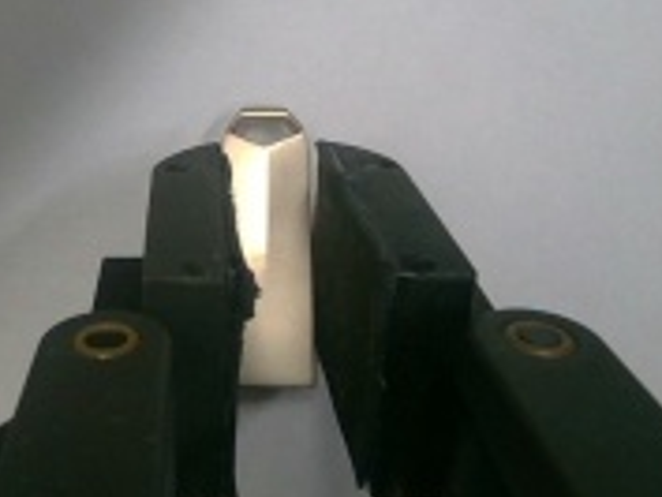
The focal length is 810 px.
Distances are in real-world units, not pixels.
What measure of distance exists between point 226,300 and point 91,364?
0.049 ft

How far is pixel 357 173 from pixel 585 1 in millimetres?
60

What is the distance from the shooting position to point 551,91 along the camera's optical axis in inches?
5.01

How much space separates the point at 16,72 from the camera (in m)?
0.113

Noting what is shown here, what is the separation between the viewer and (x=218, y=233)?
8.3 cm

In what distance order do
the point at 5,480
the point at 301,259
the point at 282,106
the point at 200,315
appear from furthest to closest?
1. the point at 282,106
2. the point at 301,259
3. the point at 200,315
4. the point at 5,480

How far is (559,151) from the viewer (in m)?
0.125

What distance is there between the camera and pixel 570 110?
0.417ft

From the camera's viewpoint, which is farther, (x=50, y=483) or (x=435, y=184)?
(x=435, y=184)

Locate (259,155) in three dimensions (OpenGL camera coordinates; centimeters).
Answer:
(-0.9, 1.1, -9.6)

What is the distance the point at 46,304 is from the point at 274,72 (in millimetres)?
47

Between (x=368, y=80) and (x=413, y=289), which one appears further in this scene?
(x=368, y=80)

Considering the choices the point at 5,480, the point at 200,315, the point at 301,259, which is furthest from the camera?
the point at 301,259

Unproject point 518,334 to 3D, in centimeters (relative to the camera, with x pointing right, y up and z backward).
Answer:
(1.7, -0.8, -7.9)

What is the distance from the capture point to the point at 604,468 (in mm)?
62

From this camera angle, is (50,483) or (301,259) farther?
(301,259)

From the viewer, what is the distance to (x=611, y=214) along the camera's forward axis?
4.89 inches

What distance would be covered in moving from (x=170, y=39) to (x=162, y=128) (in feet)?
0.048

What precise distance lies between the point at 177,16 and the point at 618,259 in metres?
0.073

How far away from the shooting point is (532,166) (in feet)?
0.407

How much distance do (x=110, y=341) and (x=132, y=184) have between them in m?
0.044

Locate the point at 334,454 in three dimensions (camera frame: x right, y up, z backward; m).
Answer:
(0.000, -0.027, -0.109)

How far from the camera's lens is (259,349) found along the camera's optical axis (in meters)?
0.094
